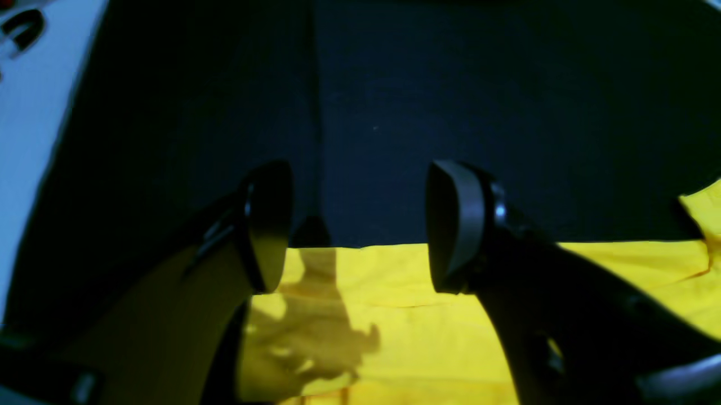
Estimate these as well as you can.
**Can you tell how far the pale floor at [29, 140] is from the camera?**
about 255 mm

**what is distance between the shirt at [395, 292] and the pale floor at [29, 140]**
about 333 mm

**What's the distance to the shirt at [395, 292] from the camera position?**
about 229 mm

**When you look at this picture and think about how far things are from the camera, which would you say is nearer, point [412, 310] or point [441, 59]?**
point [412, 310]

**How far away from the viewer does point [618, 193] sit?**
about 315 mm

**Which of the two, point [311, 84] or point [405, 247], is further from the camera?**
point [311, 84]

**camera to point [209, 260] distance pls**
about 70 mm

**What's the as-the-crow-flies distance from point [618, 193] to point [441, 59]?**
about 247 mm

